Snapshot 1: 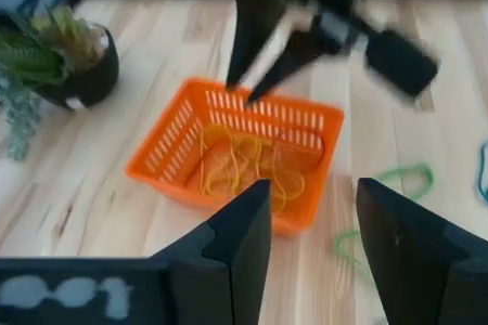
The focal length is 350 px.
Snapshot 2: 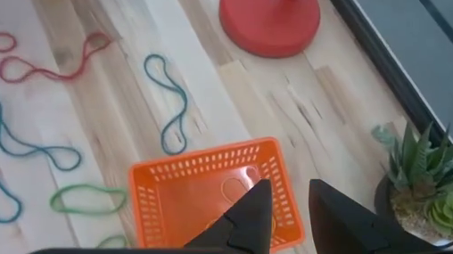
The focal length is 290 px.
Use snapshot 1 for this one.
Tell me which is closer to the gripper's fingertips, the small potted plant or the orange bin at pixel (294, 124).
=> orange bin
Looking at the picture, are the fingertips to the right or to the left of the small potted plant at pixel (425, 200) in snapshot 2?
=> left
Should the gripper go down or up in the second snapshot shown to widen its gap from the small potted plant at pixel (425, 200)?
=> up
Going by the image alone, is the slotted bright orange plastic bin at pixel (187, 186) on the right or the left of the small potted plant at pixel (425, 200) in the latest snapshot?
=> left
